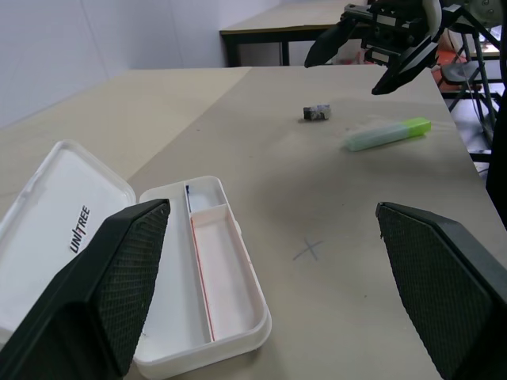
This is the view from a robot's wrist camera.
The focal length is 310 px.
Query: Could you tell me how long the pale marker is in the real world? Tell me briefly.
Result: Tip to tip, the pale marker measures about 11.1 centimeters.
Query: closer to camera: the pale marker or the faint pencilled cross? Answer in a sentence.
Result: Between the pale marker and the faint pencilled cross, the one that comes first in depth is the faint pencilled cross.
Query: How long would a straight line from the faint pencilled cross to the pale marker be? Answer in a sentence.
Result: In the real scene, the faint pencilled cross and the pale marker are separated by 21.6 centimeters, point to point.
